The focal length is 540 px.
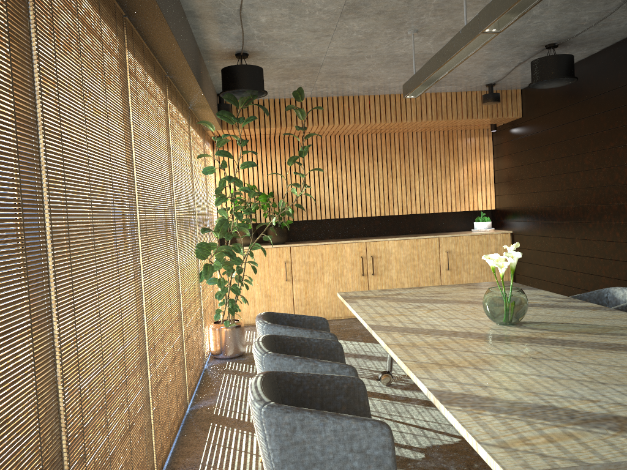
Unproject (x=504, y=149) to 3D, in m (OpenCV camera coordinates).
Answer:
(3.22, -1.45, 9.14)

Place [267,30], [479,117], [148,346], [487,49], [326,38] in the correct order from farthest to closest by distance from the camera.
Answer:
[479,117], [487,49], [326,38], [267,30], [148,346]

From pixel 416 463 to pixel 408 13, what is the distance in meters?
3.74

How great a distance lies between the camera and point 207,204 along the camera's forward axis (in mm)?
7697

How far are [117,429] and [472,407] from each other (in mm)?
1768

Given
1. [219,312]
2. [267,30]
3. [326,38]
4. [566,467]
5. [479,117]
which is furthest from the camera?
[479,117]

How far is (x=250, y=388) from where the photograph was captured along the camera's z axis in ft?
8.50

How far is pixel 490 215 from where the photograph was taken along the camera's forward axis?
32.3 feet

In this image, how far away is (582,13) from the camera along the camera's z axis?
5.14 metres

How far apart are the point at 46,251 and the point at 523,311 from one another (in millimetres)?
2873

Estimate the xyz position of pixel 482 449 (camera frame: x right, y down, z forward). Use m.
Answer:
(0.57, 0.73, 1.84)

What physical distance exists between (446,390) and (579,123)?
5745 millimetres

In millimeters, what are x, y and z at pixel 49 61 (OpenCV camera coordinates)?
(-1045, -687, 2148)

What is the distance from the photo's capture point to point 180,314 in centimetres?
487

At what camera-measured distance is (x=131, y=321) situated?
125 inches

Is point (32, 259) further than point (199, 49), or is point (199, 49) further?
point (199, 49)

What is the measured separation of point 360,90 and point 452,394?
6209 mm

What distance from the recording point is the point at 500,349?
3049mm

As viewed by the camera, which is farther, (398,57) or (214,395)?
(398,57)

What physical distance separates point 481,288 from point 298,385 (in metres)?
2.93

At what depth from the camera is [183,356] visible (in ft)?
16.1

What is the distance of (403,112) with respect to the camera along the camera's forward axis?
8290 mm

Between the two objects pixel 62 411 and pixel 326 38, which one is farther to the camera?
pixel 326 38
